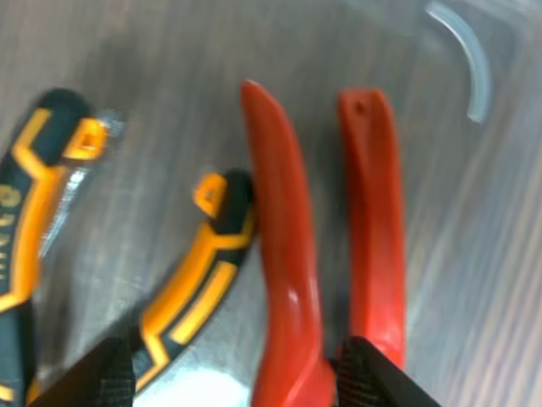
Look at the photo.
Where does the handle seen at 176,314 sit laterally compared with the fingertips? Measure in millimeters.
17 millimeters to the left
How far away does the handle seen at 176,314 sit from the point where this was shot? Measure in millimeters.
Approximately 134 millimeters
